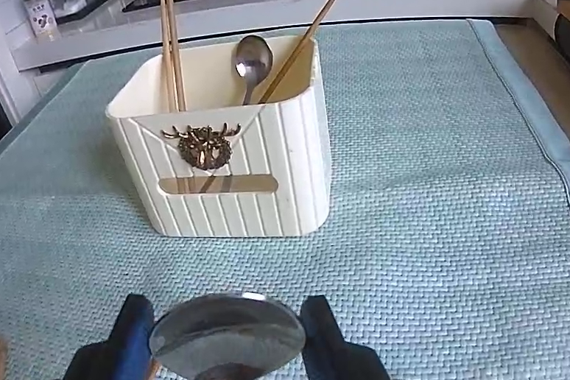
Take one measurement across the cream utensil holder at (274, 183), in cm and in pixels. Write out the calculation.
True size ≈ 17.9 cm
Edge pixels: (216, 44), (220, 237)
Apparent size = √((220 - 216)² + (237 - 44)²) = 193 px
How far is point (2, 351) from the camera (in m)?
0.335
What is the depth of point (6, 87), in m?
0.897
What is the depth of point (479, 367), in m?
0.240
